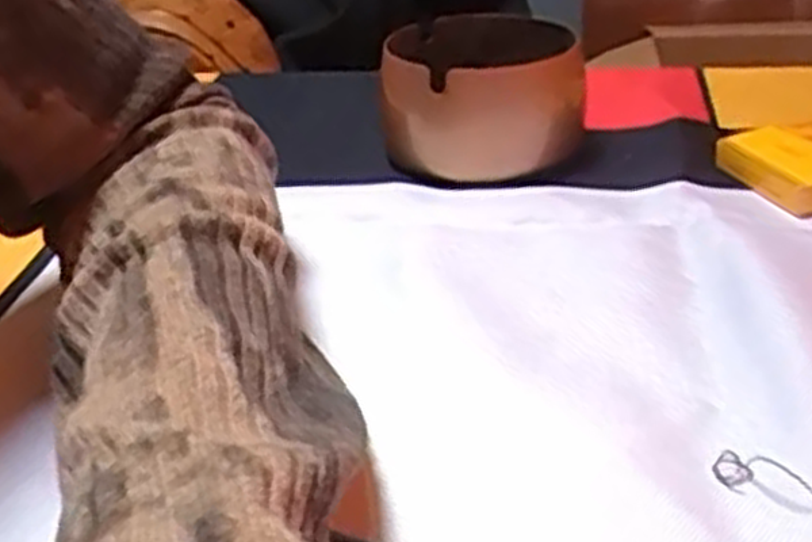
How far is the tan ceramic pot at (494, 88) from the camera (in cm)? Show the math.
Edge pixels: (379, 97), (586, 97)
True size ≈ 9.0 cm
Size in the image = 586 − 379 = 207 px
Focal length ≈ 1060 px
Depth = focal length × true size ÷ size in the image = 1060 × 9.0 ÷ 207 = 46.1 cm
